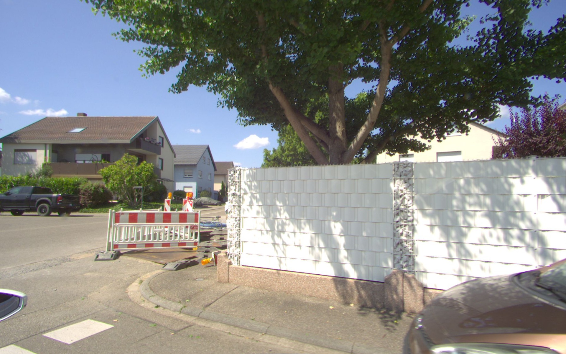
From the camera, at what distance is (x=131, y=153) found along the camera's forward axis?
106ft

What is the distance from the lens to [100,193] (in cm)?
2472

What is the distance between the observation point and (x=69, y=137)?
3046cm

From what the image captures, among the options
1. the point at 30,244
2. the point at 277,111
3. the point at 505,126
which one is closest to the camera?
the point at 277,111

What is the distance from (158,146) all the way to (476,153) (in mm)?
33485

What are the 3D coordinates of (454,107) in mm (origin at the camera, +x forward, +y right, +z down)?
(5775, 3413, -1430)

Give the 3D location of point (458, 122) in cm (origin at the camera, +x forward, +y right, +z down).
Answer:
(565, 342, -112)

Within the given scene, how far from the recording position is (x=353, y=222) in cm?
425

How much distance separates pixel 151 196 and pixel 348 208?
3069 cm

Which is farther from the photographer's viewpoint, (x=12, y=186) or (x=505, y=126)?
(x=12, y=186)

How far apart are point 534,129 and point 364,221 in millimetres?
11414

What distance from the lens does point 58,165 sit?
1163 inches

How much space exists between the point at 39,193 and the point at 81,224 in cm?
1136

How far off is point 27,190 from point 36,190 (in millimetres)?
568

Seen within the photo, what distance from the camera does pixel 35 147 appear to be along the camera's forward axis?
99.8 feet

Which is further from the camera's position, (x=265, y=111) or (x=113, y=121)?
(x=113, y=121)

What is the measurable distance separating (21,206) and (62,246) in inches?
674

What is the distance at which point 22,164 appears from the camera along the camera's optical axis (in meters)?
30.4

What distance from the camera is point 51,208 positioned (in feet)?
65.8

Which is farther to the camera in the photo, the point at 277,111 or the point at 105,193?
the point at 105,193

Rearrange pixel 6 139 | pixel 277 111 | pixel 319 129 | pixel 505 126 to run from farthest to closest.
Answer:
1. pixel 6 139
2. pixel 505 126
3. pixel 319 129
4. pixel 277 111

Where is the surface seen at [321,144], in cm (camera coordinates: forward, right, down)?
(647, 86, -82)

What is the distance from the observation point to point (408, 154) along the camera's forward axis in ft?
23.9
